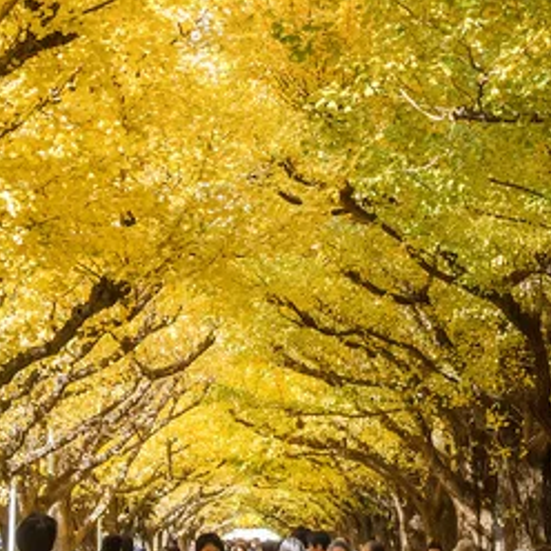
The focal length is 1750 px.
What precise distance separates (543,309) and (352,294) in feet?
11.0

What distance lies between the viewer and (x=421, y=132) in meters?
15.7

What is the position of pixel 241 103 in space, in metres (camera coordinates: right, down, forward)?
(-0.41, -2.04, 20.95)

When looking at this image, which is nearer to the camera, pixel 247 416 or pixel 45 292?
pixel 45 292

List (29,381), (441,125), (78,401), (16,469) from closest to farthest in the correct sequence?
(441,125), (29,381), (16,469), (78,401)

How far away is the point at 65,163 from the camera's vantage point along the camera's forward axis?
13588 mm

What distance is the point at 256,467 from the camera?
47493mm

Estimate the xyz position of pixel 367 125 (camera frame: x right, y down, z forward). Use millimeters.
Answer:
(893, -1455, 17246)

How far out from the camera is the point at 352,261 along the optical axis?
23.4 m

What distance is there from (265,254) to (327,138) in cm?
370

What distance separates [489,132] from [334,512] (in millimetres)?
65245

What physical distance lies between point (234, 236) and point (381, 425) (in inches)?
690

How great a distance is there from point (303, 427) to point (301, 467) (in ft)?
41.6

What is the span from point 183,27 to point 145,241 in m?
2.70

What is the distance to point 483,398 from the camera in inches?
1059

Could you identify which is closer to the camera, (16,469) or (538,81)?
(538,81)

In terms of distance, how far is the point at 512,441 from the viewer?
27.9 metres

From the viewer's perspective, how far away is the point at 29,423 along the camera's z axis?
23397 millimetres

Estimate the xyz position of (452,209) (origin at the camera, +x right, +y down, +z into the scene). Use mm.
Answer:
(1770, -654, 17800)

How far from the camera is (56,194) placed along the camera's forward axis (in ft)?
44.6

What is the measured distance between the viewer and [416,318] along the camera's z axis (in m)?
25.3

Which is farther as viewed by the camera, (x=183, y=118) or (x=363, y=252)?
(x=363, y=252)

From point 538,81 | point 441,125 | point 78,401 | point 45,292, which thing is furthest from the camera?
point 78,401
